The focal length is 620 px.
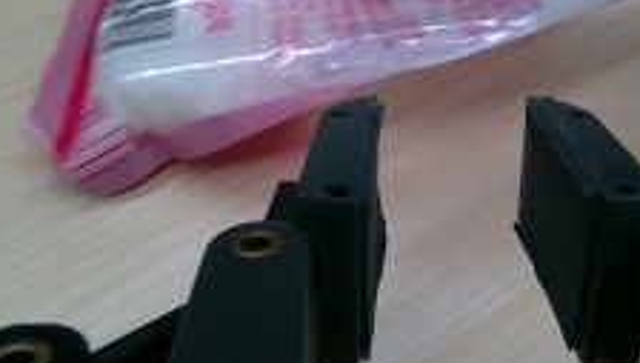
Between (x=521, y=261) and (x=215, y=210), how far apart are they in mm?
91

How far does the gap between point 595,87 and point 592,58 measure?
0.017m

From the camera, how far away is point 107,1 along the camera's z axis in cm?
22.3

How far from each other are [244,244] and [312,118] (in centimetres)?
13.6

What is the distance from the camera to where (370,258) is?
0.084 m

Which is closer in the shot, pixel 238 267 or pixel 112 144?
pixel 238 267

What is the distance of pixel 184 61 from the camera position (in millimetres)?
182

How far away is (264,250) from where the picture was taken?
2.96 inches

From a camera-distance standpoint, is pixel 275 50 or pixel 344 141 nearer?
pixel 344 141

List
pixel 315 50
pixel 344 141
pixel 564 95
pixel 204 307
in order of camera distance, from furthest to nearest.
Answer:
pixel 564 95 > pixel 315 50 > pixel 344 141 > pixel 204 307

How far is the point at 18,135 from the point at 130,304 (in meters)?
0.074

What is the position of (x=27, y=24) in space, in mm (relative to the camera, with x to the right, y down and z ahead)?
(-106, -58, 242)

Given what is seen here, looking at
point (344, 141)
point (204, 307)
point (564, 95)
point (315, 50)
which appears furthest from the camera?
point (564, 95)

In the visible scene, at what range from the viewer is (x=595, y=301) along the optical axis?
8.1 centimetres

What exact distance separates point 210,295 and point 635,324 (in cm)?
5.7

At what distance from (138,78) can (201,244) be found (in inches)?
1.97

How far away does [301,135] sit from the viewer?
0.206 m

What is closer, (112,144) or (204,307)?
(204,307)

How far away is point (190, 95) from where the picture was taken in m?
0.179

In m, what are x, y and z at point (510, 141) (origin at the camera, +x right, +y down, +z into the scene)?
(0.064, -0.013, 0.202)

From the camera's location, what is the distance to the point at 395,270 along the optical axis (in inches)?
6.88

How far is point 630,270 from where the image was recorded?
0.078 metres

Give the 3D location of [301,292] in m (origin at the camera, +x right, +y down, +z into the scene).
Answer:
(-0.002, 0.012, 0.067)
